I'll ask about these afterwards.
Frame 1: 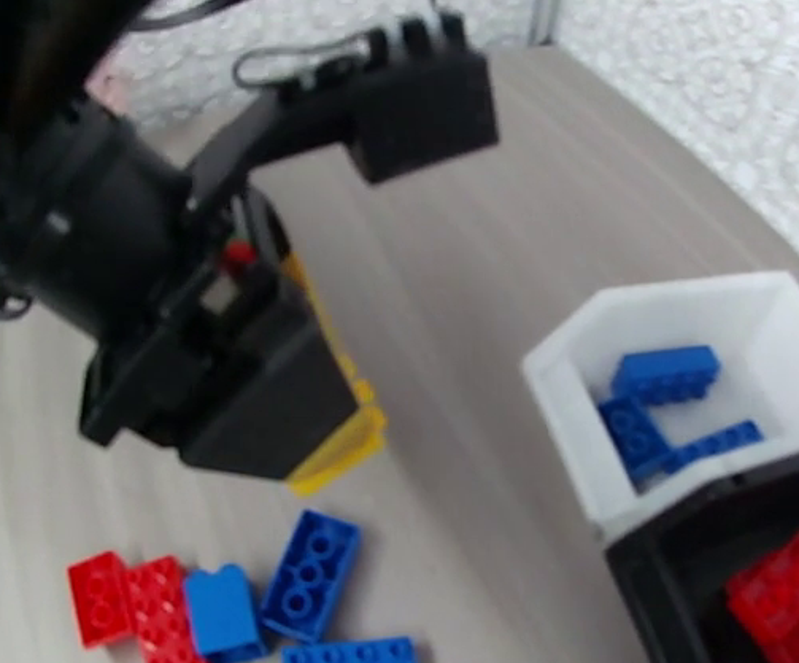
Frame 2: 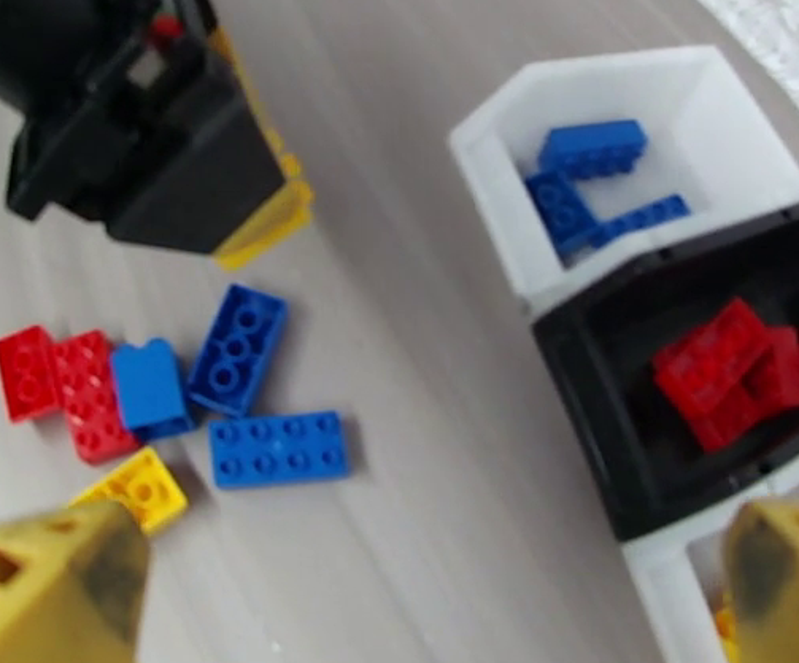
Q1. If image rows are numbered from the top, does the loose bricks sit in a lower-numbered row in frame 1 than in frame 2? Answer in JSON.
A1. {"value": "no"}

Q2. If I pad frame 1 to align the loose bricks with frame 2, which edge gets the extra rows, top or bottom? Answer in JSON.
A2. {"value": "bottom"}

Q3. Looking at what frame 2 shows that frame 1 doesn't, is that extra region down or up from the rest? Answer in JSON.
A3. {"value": "down"}

